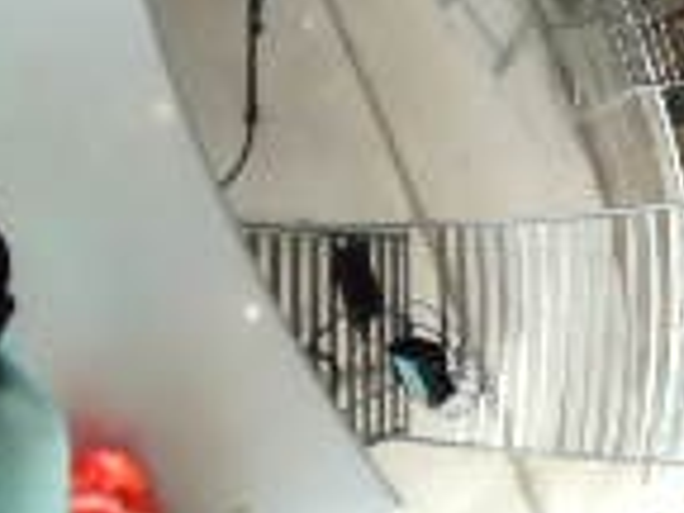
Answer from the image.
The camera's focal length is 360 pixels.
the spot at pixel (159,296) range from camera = 216 millimetres
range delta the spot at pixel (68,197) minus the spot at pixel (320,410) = -63 millimetres
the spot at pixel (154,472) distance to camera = 199 millimetres
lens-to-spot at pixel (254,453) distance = 230 millimetres
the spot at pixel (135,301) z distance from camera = 209 millimetres
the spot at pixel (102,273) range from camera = 201 millimetres
